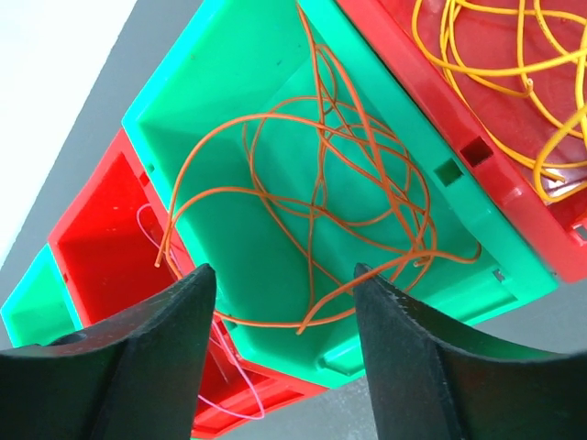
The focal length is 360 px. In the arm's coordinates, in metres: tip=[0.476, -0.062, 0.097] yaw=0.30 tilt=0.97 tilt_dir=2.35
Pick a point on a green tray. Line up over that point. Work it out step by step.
Green tray: at (239, 59)
Where the gripper would land: (357, 251)
Offset right in the picture ~ -0.045 m
Offset up in the picture ~ 0.103 m
Picture right, in the arm's axes = (cos(yaw), sin(yaw)) = (cos(0.30), sin(0.30)) = (0.955, 0.296)
Picture up, in the arm's axes = (-sin(yaw), cos(yaw)) = (-0.296, 0.955)
Move = offset right * picture right + offset up * picture up = -0.045 * (0.955, 0.296) + 0.103 * (-0.296, 0.955) = (-0.073, 0.085) m
Goal = tip + move = (0.476, -0.062) + (-0.073, 0.085) = (0.403, 0.023) m
Length of the move = sqrt((-0.073)**2 + 0.085**2) = 0.112 m
Lined up before moving (within 0.02 m)? 0.112 >= 0.02, so no
